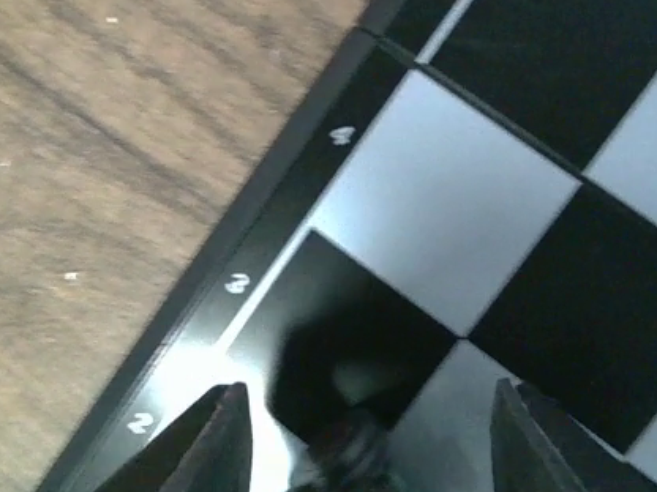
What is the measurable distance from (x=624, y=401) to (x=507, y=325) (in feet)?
0.072

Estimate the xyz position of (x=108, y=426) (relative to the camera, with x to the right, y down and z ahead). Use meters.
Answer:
(-0.040, 0.033, 0.118)

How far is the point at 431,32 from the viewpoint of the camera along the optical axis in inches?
3.92

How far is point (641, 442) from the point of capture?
0.098 meters

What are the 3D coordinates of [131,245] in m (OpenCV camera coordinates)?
(-0.041, 0.000, 0.131)

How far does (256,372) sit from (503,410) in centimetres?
4.3

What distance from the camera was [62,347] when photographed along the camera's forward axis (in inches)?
5.38

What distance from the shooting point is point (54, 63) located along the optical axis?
0.131 metres

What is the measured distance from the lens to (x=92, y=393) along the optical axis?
136mm

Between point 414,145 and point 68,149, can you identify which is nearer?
point 414,145

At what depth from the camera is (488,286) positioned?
0.332 ft

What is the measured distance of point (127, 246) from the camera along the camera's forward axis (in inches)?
5.18

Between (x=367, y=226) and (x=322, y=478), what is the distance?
4.0 centimetres

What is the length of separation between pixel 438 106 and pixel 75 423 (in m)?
0.102

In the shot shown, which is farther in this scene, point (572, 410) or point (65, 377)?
point (65, 377)

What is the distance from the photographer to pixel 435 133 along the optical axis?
0.331 ft

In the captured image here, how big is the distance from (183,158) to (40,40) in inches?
1.64

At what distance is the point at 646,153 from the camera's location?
0.094 m

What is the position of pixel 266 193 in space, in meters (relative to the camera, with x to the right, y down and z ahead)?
(-0.011, -0.009, 0.108)

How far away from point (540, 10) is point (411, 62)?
0.074ft
